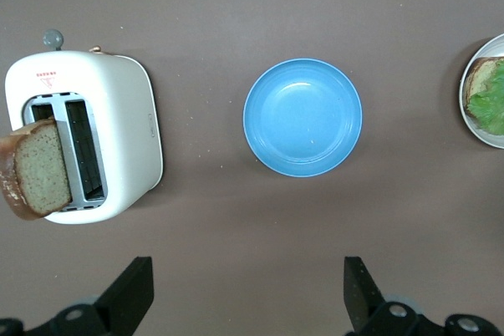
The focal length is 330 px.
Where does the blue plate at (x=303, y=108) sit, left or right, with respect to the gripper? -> Right.
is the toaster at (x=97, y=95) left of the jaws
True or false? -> True.
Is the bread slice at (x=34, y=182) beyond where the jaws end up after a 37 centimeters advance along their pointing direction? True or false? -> False.
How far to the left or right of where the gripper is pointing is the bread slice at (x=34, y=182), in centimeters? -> 25.4 centimeters left.
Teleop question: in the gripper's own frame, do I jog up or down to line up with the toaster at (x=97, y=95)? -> Up.
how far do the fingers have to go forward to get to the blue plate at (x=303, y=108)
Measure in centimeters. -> 39.8 centimeters.
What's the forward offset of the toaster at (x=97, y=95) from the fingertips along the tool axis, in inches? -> 9.4 inches.
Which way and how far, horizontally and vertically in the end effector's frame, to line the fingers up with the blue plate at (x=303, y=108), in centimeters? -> 6.7 centimeters right, then 8.3 centimeters up.
